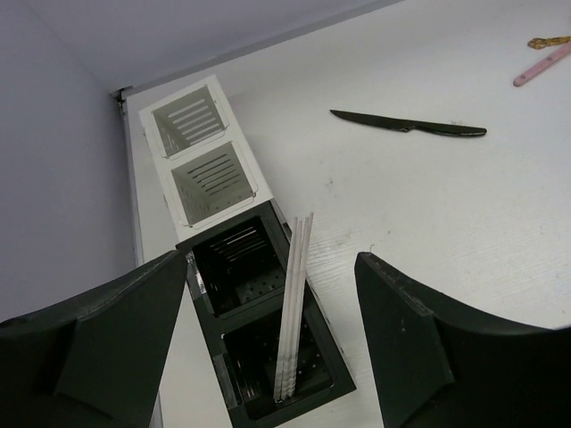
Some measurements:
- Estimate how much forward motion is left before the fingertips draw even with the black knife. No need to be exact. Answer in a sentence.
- Measured along the approach axis, the fingertips are short of the black knife by 336 mm.
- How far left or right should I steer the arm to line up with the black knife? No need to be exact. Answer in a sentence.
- To line the gripper up with the black knife, it needs to move 174 mm right.
